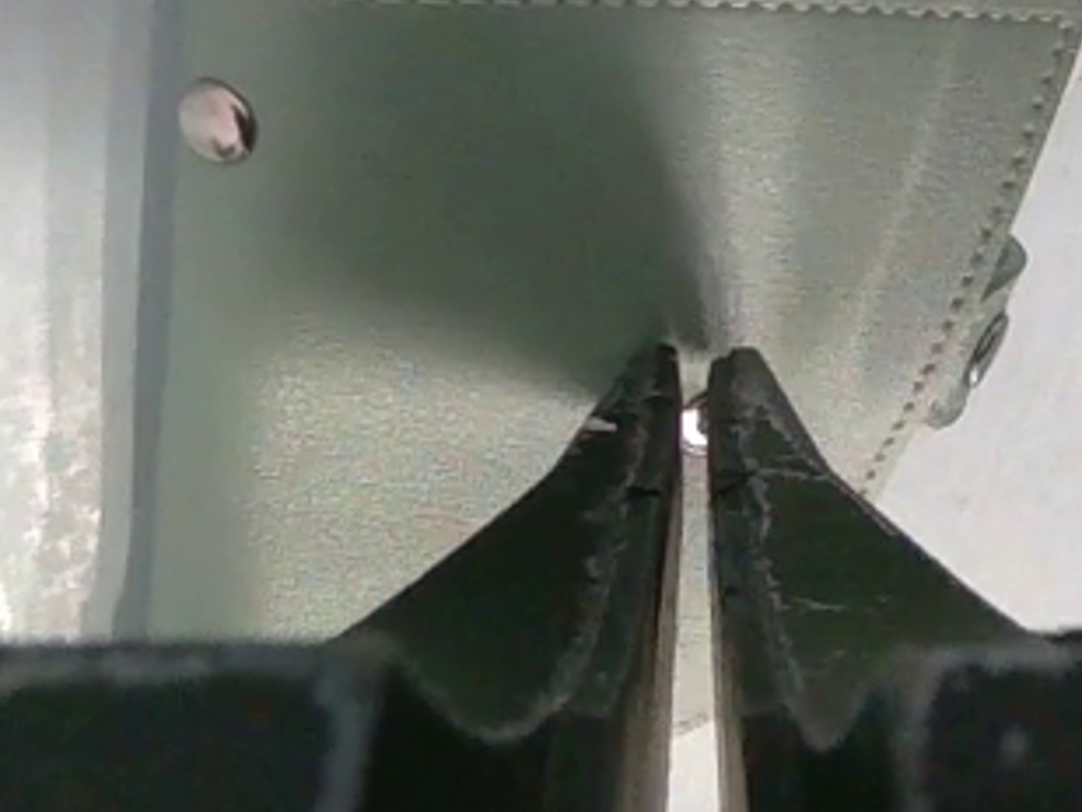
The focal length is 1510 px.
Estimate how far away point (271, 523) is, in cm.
14.5
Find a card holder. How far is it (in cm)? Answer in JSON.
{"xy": [576, 145], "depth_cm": 13.0}
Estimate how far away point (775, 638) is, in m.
0.08
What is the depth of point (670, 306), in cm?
14.4
